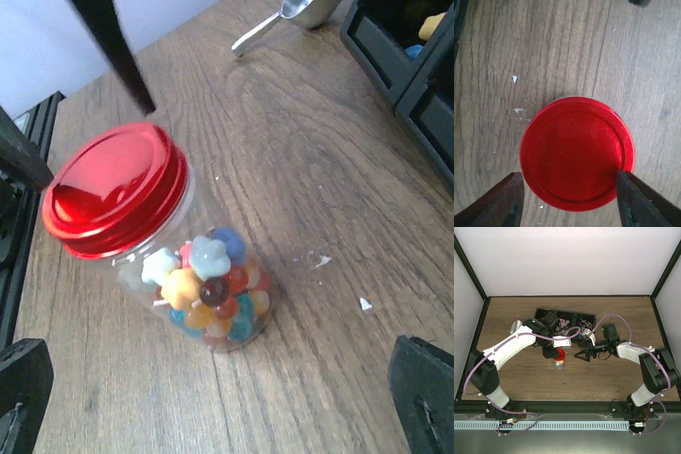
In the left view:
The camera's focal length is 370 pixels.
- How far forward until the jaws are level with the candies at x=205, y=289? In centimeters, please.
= 7.1
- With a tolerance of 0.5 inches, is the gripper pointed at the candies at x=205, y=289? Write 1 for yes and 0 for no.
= 0
